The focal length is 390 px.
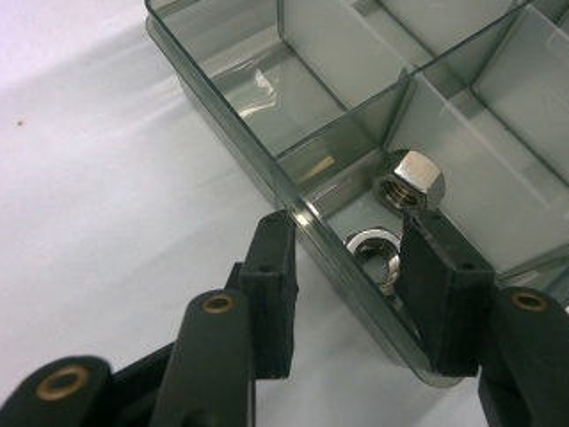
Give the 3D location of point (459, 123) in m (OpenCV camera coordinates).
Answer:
(0.048, -0.024, 0.101)

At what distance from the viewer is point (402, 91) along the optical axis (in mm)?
108

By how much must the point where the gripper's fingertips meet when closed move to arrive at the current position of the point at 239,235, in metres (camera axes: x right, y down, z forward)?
(-0.035, 0.000, 0.020)

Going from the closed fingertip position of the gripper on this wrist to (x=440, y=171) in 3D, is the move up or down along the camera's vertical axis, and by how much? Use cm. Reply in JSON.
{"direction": "up", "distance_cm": 2.1}

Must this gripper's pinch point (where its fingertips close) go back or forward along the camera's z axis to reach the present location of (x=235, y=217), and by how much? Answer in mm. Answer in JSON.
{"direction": "forward", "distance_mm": 22}

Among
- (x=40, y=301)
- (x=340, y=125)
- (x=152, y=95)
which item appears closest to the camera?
(x=340, y=125)

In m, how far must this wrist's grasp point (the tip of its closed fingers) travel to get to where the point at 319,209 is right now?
0.025

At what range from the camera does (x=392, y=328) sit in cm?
7.7

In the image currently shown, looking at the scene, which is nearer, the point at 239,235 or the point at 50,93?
the point at 239,235

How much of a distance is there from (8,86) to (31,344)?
3.80 inches

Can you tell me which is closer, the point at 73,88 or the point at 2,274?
the point at 2,274

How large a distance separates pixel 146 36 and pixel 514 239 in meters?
0.157

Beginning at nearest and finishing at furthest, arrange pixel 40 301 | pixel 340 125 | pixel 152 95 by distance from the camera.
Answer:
pixel 340 125, pixel 40 301, pixel 152 95

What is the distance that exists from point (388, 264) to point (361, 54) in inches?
2.60

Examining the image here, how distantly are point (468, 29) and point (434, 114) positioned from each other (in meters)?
0.056

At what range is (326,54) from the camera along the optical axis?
0.138 metres

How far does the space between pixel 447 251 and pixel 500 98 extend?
0.103 metres

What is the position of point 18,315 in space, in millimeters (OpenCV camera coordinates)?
(-80, 31, 124)

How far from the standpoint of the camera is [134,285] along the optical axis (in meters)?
0.127

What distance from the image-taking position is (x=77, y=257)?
0.130 m

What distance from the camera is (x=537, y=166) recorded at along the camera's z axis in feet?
0.457

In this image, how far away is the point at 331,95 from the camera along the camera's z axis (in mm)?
150

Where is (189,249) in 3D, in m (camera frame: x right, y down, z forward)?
(-0.031, 0.012, 0.131)

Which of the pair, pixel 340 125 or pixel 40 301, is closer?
pixel 340 125

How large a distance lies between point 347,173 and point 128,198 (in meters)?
0.076

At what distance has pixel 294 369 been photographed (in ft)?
0.386

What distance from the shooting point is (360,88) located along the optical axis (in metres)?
0.132
